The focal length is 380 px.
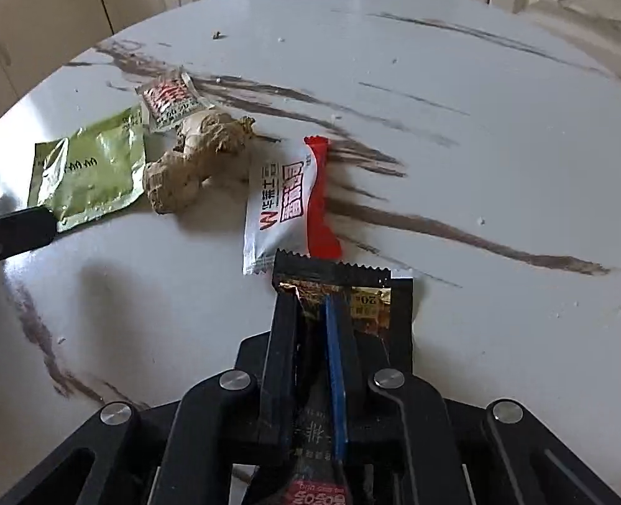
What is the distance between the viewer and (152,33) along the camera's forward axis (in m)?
0.287

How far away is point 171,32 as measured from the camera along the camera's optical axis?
0.932 feet

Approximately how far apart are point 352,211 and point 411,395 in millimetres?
95

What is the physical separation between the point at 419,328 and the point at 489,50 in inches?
8.74

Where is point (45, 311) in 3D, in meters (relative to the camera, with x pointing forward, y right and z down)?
(0.141, -0.118, 0.030)

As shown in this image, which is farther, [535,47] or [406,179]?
[535,47]

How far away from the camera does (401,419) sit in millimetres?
72

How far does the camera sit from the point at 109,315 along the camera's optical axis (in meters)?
0.139

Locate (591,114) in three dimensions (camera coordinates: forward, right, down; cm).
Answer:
(18.7, 18.3, -8.3)

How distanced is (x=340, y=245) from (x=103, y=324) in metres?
0.101

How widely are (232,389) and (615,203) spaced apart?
0.631ft

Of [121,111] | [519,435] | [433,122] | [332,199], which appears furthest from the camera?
[121,111]

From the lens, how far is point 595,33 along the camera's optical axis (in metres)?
0.458

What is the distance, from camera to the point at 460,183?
16.2 centimetres

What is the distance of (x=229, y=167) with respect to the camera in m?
0.178

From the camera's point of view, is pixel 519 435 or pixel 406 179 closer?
pixel 519 435

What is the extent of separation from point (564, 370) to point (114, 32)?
1.468m

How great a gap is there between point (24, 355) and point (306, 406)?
0.409ft

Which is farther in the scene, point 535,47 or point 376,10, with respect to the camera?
point 376,10

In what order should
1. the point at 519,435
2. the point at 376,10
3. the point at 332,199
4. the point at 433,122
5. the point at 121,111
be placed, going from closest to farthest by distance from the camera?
the point at 519,435 → the point at 332,199 → the point at 433,122 → the point at 121,111 → the point at 376,10

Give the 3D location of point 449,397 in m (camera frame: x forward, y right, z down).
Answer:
(0.114, 0.045, 0.049)

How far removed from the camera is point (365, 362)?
0.306ft

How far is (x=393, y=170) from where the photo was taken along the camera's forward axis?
6.69 inches
